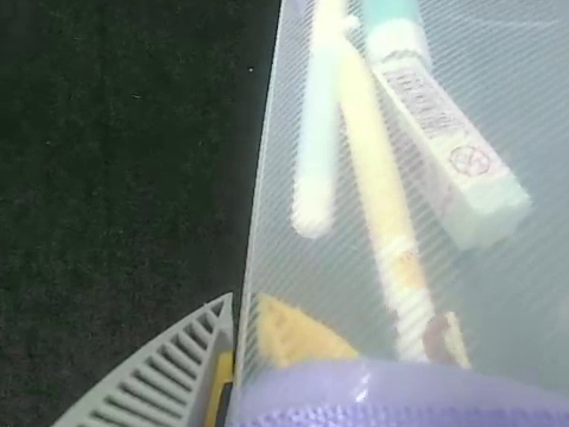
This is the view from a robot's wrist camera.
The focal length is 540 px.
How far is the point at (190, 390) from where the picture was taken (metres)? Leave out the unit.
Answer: 0.089
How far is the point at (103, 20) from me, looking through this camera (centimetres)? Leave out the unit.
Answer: 22.4
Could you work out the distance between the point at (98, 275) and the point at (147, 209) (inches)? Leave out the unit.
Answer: 1.5
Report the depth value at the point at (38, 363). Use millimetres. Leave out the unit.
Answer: 255
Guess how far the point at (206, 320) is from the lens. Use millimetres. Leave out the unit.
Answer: 109
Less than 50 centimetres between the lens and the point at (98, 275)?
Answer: Yes.
